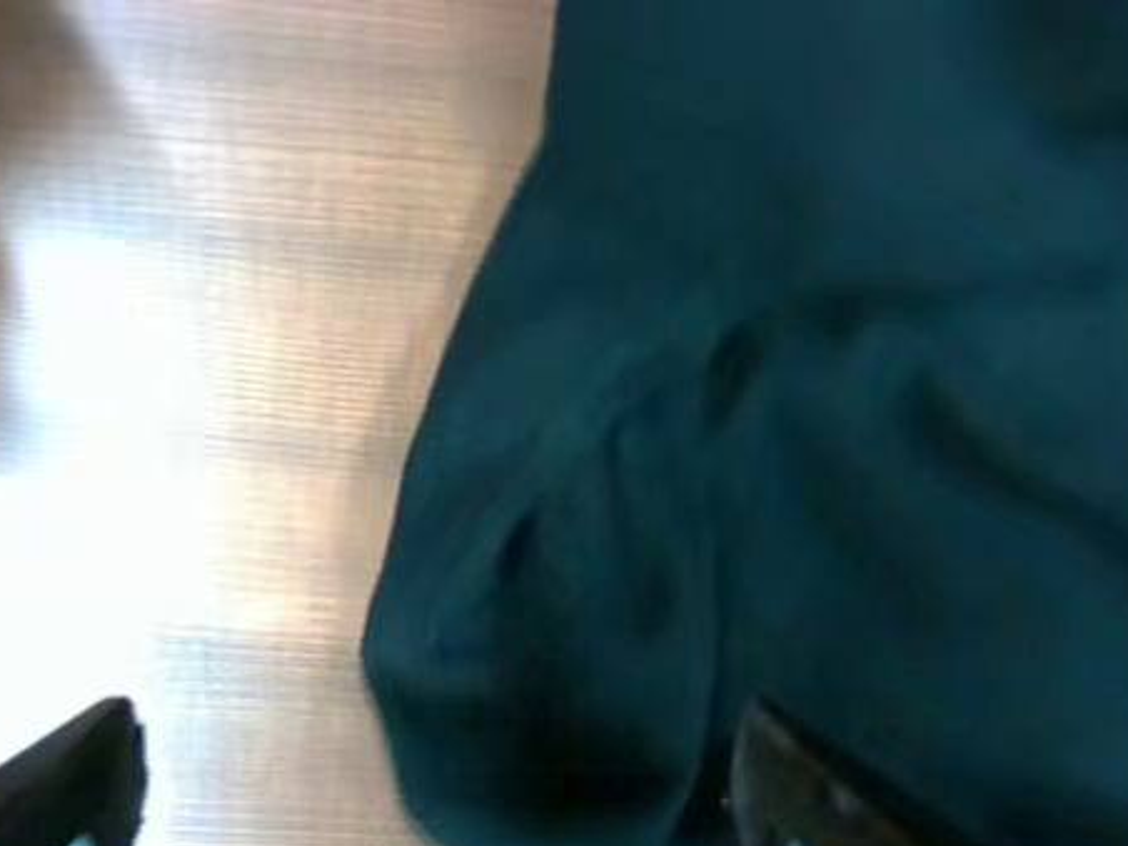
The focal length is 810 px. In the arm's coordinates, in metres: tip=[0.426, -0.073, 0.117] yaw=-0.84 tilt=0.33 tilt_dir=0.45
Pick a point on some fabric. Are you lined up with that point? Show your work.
Fabric: pixel (824, 470)
Spot straight below the gripper: (397, 510)
Offset right in the image ≈ 0.120 m
Offset up in the image ≈ 0.011 m
Image right, in the arm's axes = (cos(yaw), sin(yaw)) = (cos(-0.84), sin(-0.84)) = (0.667, -0.745)
Image up, in the arm's axes = (-sin(yaw), cos(yaw)) = (0.745, 0.667)
Move = offset right · image right + offset up · image up = 0.120 · (0.667, -0.745) + 0.011 · (0.745, 0.667) = (0.088, -0.082) m
Goal = tip + move = (0.426, -0.073) + (0.088, -0.082) = (0.514, -0.155) m
Length of the move = √(0.088² + (-0.082)²) = 0.120 m
Lined up (within 0.02 m)? 0.120 ≥ 0.02, so no
